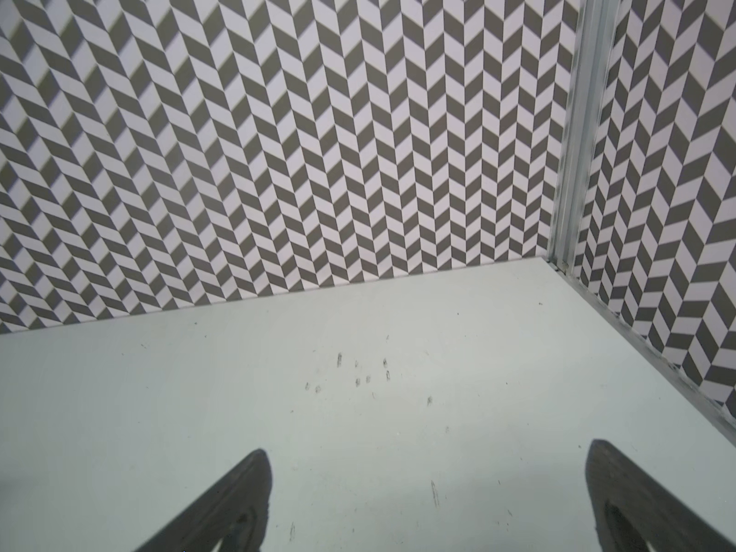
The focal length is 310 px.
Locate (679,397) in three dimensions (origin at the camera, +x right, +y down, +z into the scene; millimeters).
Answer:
(262, 96, 236)

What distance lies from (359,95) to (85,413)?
1.420 feet

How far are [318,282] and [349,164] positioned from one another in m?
0.176

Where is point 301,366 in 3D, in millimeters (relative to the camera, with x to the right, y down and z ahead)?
(-68, 91, 339)

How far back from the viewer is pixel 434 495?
210mm

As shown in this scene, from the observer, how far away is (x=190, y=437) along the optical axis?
11.35 inches

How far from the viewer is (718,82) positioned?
230 mm

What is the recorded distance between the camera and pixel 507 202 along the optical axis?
44.4 centimetres

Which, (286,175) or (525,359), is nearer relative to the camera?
(525,359)

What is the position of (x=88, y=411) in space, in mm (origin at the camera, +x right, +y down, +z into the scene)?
(-276, 126, 337)

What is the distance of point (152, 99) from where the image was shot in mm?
389

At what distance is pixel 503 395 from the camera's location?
267mm

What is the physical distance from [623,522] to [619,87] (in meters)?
0.432

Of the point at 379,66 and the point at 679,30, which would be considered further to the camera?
the point at 379,66

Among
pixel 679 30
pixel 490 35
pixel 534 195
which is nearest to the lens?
pixel 679 30

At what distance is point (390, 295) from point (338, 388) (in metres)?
0.159

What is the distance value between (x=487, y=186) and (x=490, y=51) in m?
0.155

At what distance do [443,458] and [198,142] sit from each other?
0.431 meters

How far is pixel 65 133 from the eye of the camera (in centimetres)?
40.7

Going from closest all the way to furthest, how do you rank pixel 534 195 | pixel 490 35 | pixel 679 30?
pixel 679 30, pixel 490 35, pixel 534 195

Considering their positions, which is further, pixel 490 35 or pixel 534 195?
pixel 534 195

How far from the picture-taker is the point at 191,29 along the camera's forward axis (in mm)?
358

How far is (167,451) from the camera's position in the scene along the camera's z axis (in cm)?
28.0
